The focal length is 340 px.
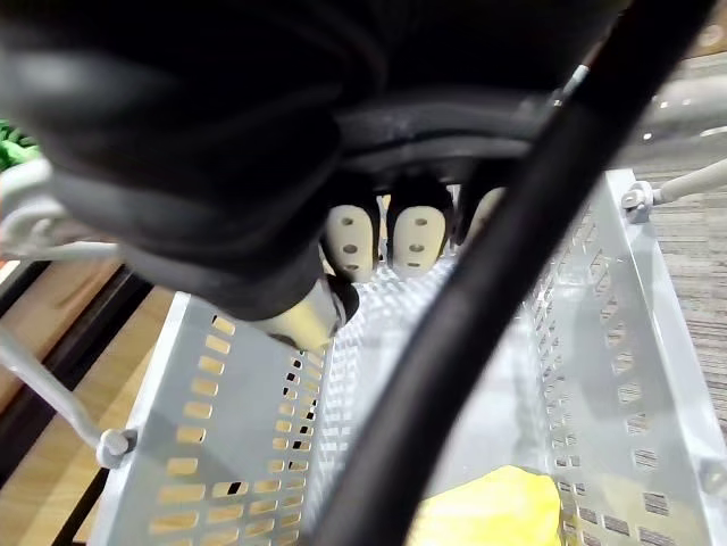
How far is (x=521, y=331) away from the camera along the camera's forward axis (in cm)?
31.7

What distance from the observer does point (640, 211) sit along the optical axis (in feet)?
0.49

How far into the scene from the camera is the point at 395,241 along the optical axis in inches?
3.77

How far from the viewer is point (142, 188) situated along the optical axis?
0.05 meters

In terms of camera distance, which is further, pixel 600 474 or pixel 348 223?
pixel 600 474

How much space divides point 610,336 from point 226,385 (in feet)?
0.72

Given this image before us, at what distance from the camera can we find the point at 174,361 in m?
0.19

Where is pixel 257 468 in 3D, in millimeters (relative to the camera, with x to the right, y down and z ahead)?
(-69, 129, 244)

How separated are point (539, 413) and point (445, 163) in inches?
10.74

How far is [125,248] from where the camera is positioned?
0.06 m

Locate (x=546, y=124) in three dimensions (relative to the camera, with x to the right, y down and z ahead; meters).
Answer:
(0.034, -0.028, 0.060)

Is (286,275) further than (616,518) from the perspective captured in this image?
No

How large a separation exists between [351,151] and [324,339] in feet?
0.19

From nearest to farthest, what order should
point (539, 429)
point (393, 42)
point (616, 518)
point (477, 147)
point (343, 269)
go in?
1. point (393, 42)
2. point (477, 147)
3. point (343, 269)
4. point (616, 518)
5. point (539, 429)

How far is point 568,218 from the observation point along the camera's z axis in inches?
2.32

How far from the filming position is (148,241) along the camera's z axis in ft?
0.19

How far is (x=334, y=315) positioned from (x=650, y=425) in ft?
0.45

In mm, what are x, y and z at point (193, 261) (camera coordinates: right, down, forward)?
(-29, -5, 62)

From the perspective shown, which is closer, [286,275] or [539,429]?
[286,275]

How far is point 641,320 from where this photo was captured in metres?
0.14

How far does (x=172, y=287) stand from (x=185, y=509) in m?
0.18

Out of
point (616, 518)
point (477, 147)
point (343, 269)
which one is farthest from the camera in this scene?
point (616, 518)
